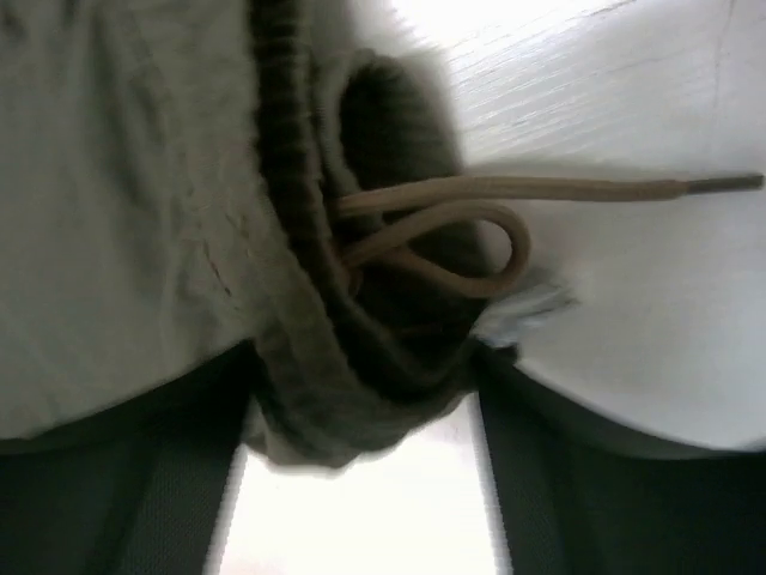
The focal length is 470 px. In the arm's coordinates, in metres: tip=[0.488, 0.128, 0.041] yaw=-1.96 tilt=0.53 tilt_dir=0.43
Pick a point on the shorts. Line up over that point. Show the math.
Shorts: pixel (121, 217)
Going straight down, the gripper lands at: (363, 346)
Offset right in the image ≈ -0.109 m
Offset up in the image ≈ 0.022 m
Image right, in the arm's axes = (cos(yaw), sin(yaw)) = (cos(-1.96), sin(-1.96)) = (-0.379, -0.925)
Image up, in the arm's axes = (-sin(yaw), cos(yaw)) = (0.925, -0.379)
Move = offset right * image right + offset up * image up = -0.109 * (-0.379, -0.925) + 0.022 * (0.925, -0.379) = (0.062, 0.092) m
Target = tip + move = (0.488, 0.128) + (0.062, 0.092) = (0.550, 0.220) m
Distance to move = sqrt(0.062^2 + 0.092^2) = 0.111 m
Lined up already (within 0.02 m)? 0.111 >= 0.02, so no
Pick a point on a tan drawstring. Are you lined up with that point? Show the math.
Tan drawstring: pixel (561, 187)
Going straight down, the gripper lands at: (363, 346)
Offset right in the image ≈ 0.049 m
Offset up in the image ≈ 0.052 m
Image right, in the arm's axes = (cos(yaw), sin(yaw)) = (cos(-1.96), sin(-1.96)) = (-0.379, -0.925)
Image up, in the arm's axes = (-sin(yaw), cos(yaw)) = (0.925, -0.379)
Move = offset right * image right + offset up * image up = 0.049 * (-0.379, -0.925) + 0.052 * (0.925, -0.379) = (0.030, -0.065) m
Target = tip + move = (0.488, 0.128) + (0.030, -0.065) = (0.518, 0.063) m
Distance to move = sqrt(0.030^2 + (-0.065)^2) = 0.072 m
Lined up (within 0.02 m)? 0.072 >= 0.02, so no
